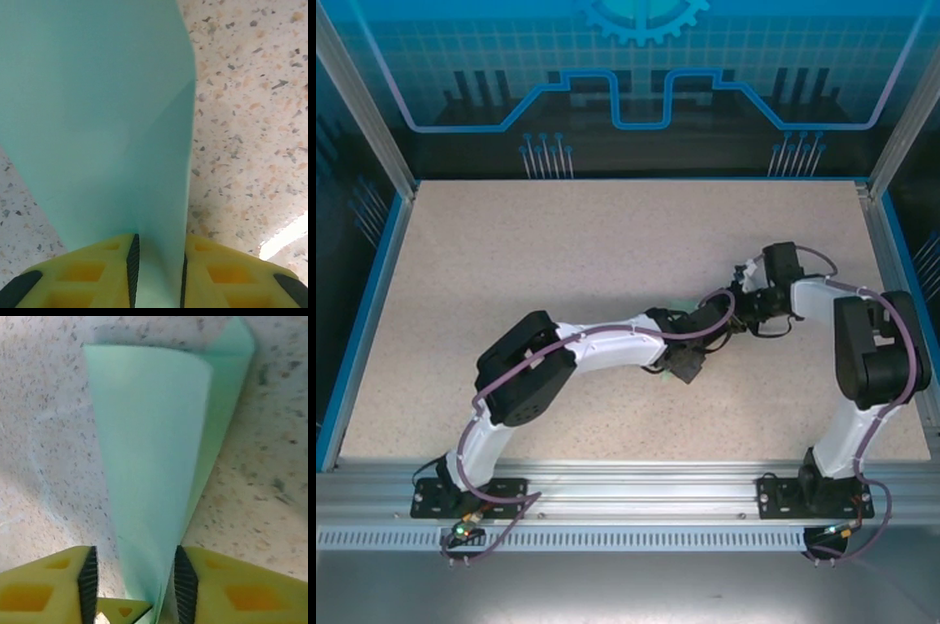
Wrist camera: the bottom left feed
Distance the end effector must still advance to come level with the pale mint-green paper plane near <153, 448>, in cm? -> Approx. 5.1 centimeters
